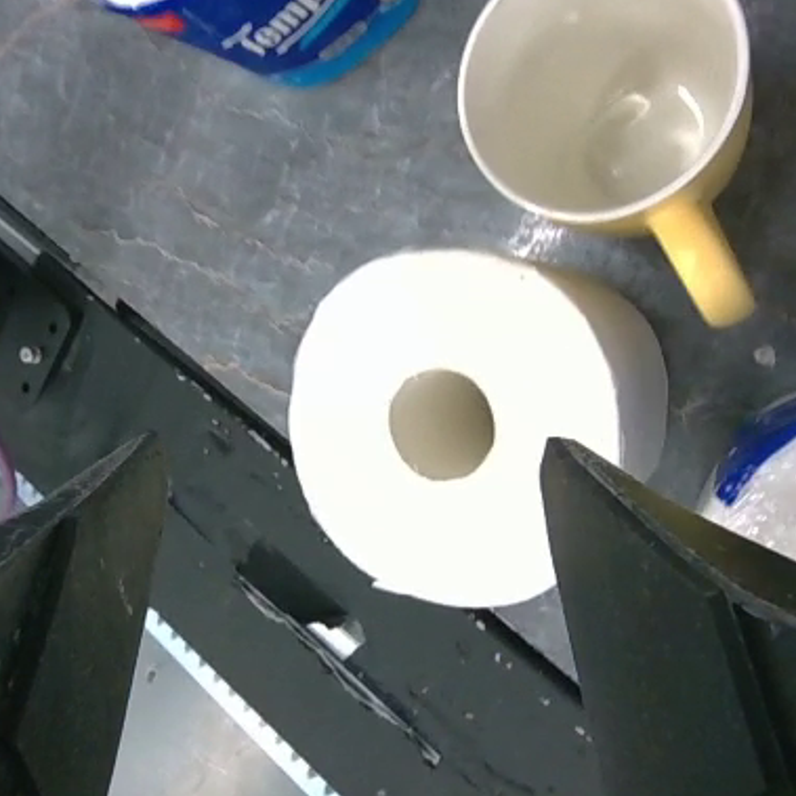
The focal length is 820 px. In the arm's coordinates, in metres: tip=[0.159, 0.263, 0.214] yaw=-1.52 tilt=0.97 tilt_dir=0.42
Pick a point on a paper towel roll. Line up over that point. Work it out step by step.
Paper towel roll: pixel (444, 360)
Going straight down, the gripper lands at: (519, 415)
Offset right in the image ≈ -0.023 m
Offset up in the image ≈ 0.015 m
Image right, in the arm's axes = (cos(yaw), sin(yaw)) = (cos(-1.52), sin(-1.52)) = (0.051, -0.999)
Image up, in the arm's axes = (-sin(yaw), cos(yaw)) = (0.999, 0.051)
Move = offset right · image right + offset up · image up = -0.023 · (0.051, -0.999) + 0.015 · (0.999, 0.051) = (0.014, 0.024) m
Target = tip + move = (0.159, 0.263) + (0.014, 0.024) = (0.173, 0.287) m
Distance to move = √(0.014² + 0.024²) = 0.028 m
Lined up already (within 0.02 m)? 0.028 ≥ 0.02, so no
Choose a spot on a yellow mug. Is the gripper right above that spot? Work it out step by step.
Yellow mug: pixel (603, 87)
Going straight down, the gripper lands at: (519, 415)
Offset right in the image ≈ 0.008 m
Offset up in the image ≈ 0.120 m
Image right, in the arm's axes = (cos(yaw), sin(yaw)) = (cos(-1.52), sin(-1.52)) = (0.051, -0.999)
Image up, in the arm's axes = (-sin(yaw), cos(yaw)) = (0.999, 0.051)
Move = offset right · image right + offset up · image up = 0.008 · (0.051, -0.999) + 0.120 · (0.999, 0.051) = (0.120, -0.002) m
Target = tip + move = (0.159, 0.263) + (0.120, -0.002) = (0.279, 0.261) m
Distance to move = √(0.120² + (-0.002)²) = 0.120 m
Lined up (within 0.02 m)? 0.120 ≥ 0.02, so no
